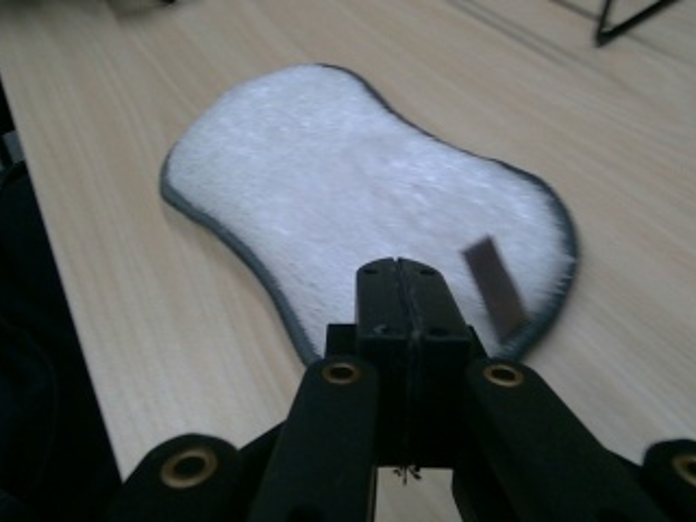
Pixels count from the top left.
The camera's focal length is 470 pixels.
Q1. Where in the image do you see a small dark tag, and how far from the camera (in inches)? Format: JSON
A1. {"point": [492, 288], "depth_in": 5.6}

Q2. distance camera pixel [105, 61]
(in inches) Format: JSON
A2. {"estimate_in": 10.9}

